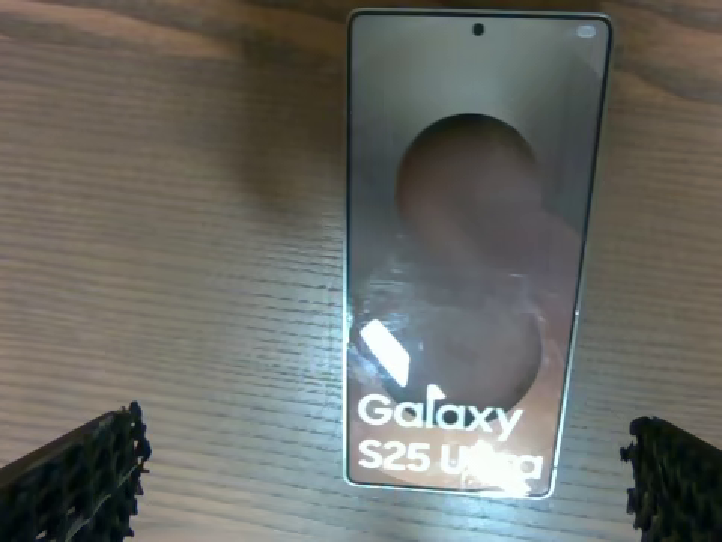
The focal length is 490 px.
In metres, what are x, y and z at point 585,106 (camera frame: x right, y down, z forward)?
(0.066, -0.049, 0.139)

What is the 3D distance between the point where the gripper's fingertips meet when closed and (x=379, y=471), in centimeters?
9.2

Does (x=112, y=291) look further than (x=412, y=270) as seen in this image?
Yes

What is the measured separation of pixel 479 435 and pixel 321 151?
111mm

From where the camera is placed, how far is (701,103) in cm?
14.4

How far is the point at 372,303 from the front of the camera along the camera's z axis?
6.37 inches

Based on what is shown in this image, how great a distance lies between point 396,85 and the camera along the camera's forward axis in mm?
144

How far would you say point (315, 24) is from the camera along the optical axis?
0.494 feet

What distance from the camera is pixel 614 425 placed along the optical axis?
174 mm

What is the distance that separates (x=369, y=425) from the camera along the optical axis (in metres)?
0.173

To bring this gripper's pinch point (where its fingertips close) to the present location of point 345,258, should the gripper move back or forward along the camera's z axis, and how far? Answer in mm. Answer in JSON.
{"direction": "forward", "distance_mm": 65}

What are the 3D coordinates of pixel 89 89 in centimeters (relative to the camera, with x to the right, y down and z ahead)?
(-8.7, -5.8, 16.3)

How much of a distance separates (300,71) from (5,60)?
9.5 centimetres

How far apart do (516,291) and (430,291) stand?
0.028 m

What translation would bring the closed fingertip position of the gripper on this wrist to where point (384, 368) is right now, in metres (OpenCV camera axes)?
(0.002, -0.001, 0.071)

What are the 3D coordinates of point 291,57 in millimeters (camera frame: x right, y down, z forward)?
(-22, -66, 154)

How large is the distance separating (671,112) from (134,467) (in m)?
0.172

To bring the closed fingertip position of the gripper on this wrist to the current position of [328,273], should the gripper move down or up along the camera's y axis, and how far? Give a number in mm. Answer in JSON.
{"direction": "up", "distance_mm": 33}

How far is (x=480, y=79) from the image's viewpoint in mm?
140

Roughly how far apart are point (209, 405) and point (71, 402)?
5.4cm

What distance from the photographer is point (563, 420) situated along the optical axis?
165mm

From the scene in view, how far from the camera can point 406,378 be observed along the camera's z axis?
0.166 m

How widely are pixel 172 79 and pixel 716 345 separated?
0.205m

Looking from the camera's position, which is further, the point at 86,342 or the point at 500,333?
the point at 86,342

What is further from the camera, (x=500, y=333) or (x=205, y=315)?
(x=205, y=315)
